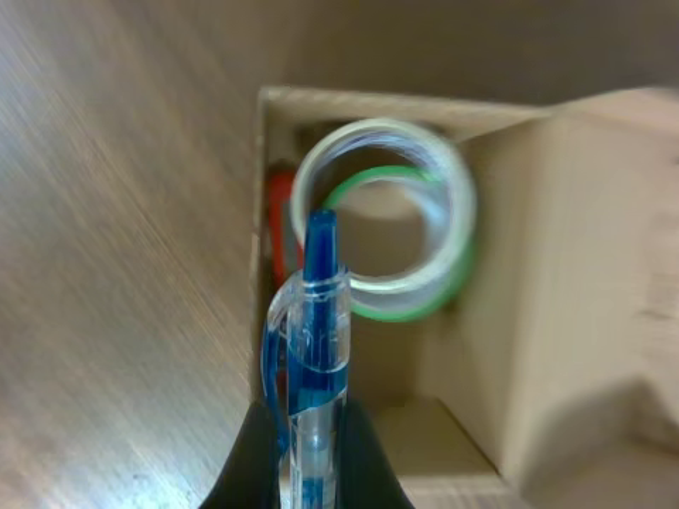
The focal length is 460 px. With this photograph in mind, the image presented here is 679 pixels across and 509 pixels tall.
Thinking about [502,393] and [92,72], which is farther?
[92,72]

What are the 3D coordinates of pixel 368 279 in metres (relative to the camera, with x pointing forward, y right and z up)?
(0.257, 0.016, -0.014)

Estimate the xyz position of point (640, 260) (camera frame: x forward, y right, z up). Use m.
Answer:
(0.283, 0.178, -0.004)

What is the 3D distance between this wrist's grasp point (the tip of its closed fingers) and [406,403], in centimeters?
25.7

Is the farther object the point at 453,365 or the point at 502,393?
the point at 453,365

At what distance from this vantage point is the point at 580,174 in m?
0.248

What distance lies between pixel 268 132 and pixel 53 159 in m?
0.143

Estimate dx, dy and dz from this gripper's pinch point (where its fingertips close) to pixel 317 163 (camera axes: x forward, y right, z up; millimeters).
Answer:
(155, -6, 84)

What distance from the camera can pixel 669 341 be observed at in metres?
0.295

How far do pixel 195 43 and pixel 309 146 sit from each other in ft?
0.326

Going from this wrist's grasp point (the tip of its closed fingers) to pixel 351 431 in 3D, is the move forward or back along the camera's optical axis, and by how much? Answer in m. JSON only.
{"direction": "back", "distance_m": 0.017}

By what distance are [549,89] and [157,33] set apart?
0.876ft

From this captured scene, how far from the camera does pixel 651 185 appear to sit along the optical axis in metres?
0.276

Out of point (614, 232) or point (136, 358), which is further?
point (136, 358)

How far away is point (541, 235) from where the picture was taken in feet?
0.801

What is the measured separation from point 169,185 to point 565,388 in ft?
0.892

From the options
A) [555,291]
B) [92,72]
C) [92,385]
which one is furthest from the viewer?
[92,385]

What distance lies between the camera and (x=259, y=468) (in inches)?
2.53

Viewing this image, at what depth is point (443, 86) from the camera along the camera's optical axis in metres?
0.316

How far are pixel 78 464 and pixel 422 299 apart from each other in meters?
0.268

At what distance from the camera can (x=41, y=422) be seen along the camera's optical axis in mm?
307

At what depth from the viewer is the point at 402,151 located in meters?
0.271

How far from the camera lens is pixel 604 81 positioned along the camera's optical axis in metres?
0.330

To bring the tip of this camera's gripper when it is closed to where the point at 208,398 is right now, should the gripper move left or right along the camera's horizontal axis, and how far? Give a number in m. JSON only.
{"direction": "left", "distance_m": 0.087}

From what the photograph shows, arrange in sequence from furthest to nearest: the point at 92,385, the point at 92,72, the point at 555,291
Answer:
the point at 92,385 > the point at 92,72 > the point at 555,291

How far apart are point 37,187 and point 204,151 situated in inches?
4.44

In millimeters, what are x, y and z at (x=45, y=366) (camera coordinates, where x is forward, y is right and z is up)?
(303, -203, -78)
